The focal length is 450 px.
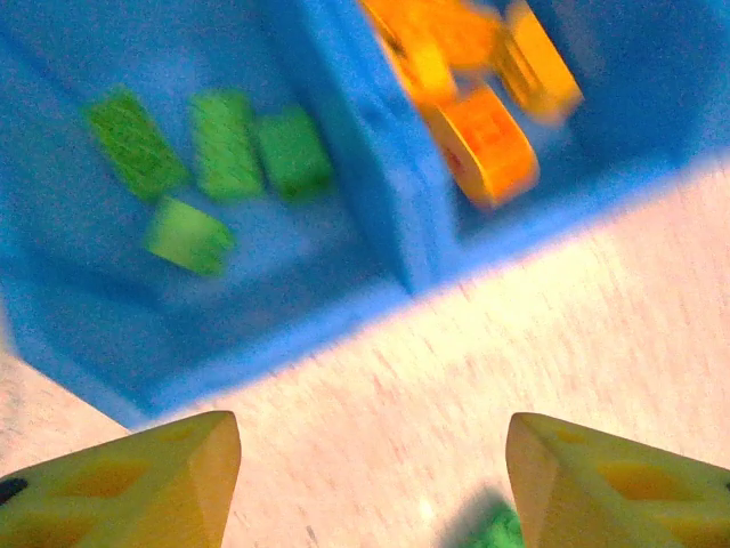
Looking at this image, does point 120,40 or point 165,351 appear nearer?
point 165,351

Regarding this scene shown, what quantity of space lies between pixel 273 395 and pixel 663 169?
23.9 cm

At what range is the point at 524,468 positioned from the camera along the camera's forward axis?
0.084 meters

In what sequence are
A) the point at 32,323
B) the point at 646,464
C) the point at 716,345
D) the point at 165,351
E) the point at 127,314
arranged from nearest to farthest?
the point at 646,464 < the point at 32,323 < the point at 127,314 < the point at 165,351 < the point at 716,345

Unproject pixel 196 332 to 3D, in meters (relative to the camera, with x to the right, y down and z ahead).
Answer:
(-0.098, 0.034, 0.257)

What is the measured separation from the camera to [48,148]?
0.681ft

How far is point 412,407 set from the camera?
25.2 cm

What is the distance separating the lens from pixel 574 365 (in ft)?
0.846

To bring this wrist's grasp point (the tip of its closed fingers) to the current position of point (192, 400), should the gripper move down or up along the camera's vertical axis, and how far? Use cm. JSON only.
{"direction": "down", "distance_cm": 2.4}

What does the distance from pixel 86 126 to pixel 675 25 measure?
313mm

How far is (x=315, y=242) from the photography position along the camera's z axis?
0.268 m

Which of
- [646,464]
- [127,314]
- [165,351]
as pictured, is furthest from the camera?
[165,351]

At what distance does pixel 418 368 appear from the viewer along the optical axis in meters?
0.257

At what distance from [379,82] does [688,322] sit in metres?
0.235

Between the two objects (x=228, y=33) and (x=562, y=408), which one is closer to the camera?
(x=562, y=408)

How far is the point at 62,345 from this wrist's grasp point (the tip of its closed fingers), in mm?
126

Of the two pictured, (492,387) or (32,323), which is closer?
(32,323)

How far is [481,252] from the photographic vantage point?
0.698 ft

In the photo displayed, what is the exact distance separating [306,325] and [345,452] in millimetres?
86

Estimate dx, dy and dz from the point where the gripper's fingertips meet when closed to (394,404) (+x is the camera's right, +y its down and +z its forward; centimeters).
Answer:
(1.5, 4.0, 15.9)

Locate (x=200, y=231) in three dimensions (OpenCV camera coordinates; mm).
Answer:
(-90, -23, 241)

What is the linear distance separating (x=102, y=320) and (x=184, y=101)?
16.3cm

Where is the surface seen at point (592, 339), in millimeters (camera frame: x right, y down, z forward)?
(135, 39, 261)

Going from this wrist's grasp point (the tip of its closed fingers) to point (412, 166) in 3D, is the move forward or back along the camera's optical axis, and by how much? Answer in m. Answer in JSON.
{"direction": "forward", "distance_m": 0.069}

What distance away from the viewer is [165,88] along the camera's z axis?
288 mm

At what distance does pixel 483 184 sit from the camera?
241 millimetres

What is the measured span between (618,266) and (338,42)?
0.211 meters
